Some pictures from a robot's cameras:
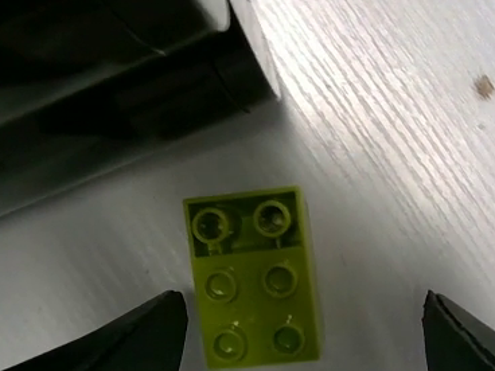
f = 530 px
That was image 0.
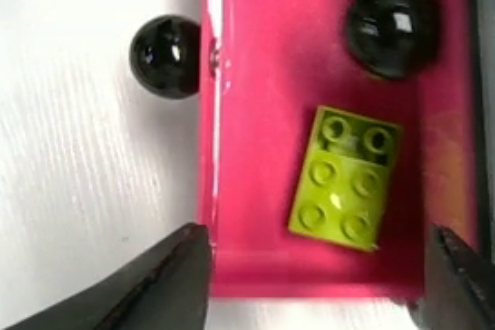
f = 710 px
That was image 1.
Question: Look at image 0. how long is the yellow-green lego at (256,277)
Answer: 5 centimeters.

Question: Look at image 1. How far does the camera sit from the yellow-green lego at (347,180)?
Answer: 26 centimeters.

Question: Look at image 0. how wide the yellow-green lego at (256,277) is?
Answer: 3 centimeters.

